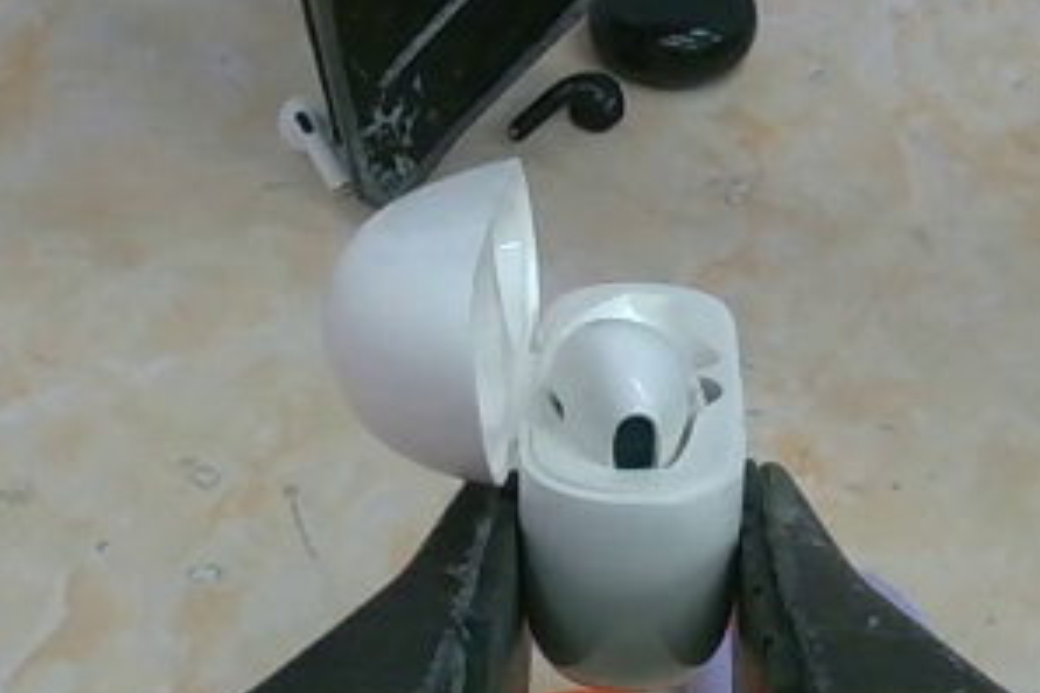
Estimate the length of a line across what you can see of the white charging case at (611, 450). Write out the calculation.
Physical span ~ 4.7 cm
Edges: (409, 194), (730, 601)
Span in pixels = sqrt((730 - 409)**2 + (601 - 194)**2) = 518 px
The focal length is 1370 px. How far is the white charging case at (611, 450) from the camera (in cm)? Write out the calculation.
Distance = focal length * physical span / span in pixels = 1370 * 4.7 / 518 = 12.4 cm
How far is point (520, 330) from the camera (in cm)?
12.6
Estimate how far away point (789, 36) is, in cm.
41.1
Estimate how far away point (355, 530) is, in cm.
28.7
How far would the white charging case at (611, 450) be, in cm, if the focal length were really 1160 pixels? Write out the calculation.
Distance = focal length * physical span / span in pixels = 1160 * 4.7 / 518 = 10.5 cm
